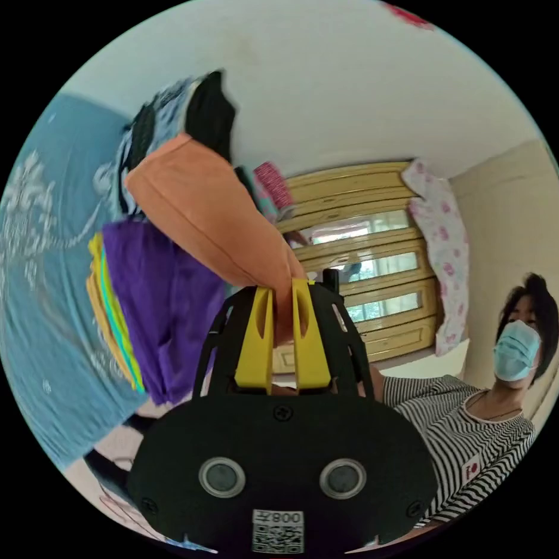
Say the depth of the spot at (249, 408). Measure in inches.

Depth: 2 in.

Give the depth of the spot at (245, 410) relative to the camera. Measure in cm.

I'd say 5 cm.

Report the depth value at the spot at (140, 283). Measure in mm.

I'd estimate 123 mm.

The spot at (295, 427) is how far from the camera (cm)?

Somewhere near 4 cm.

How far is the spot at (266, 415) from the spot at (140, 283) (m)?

Somewhere around 0.15 m.

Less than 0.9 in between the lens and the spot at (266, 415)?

nope

